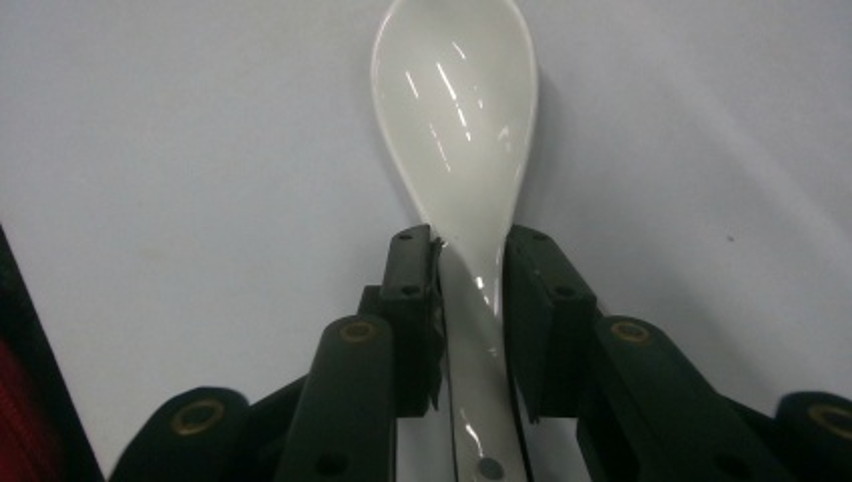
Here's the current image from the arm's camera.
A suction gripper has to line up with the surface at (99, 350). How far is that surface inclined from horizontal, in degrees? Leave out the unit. 0
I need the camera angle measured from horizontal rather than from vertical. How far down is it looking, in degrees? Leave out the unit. 77
